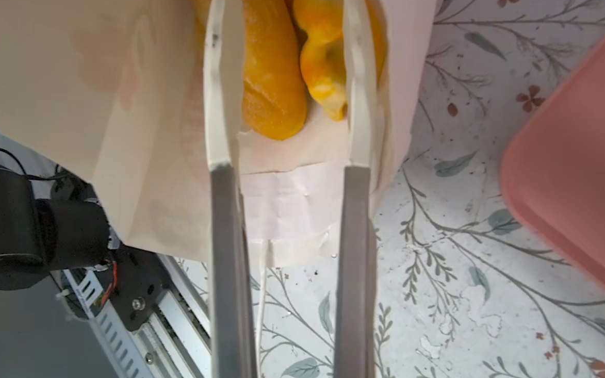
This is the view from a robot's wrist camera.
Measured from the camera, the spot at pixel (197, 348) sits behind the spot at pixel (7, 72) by 181 mm.
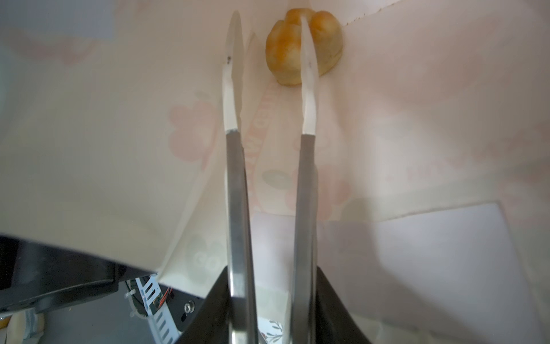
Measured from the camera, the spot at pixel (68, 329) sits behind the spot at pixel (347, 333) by 300 mm.
